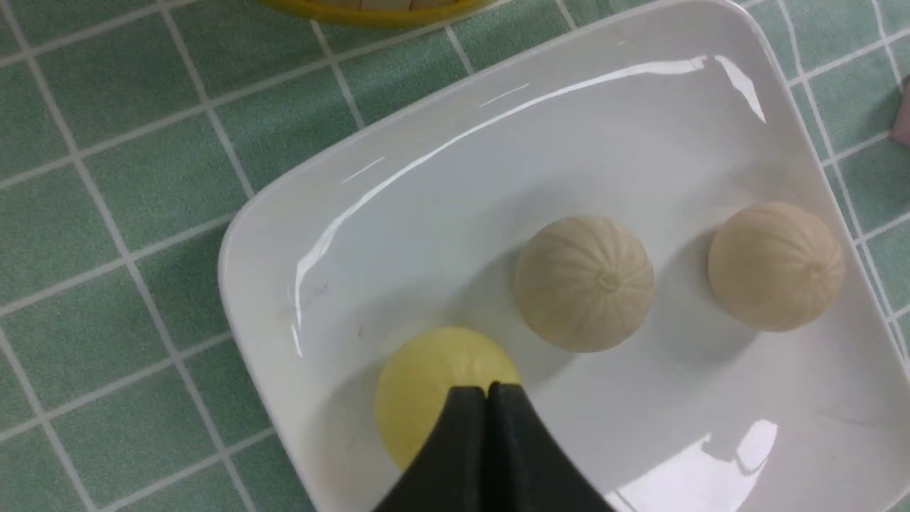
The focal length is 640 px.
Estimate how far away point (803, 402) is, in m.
0.284
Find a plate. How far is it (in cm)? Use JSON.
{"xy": [497, 178], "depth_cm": 25.3}
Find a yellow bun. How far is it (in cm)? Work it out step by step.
Location: (419, 384)
Opposite edges: (378, 427), (493, 340)
Size in pixels = √((493 - 378)² + (427 - 340)²) = 144 px
Real size ≈ 5.0 cm
Depth = focal length × real size / size in pixels = 640 × 5.0 / 144 = 22.2 cm
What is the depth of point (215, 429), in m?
0.237
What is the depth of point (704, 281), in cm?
27.4
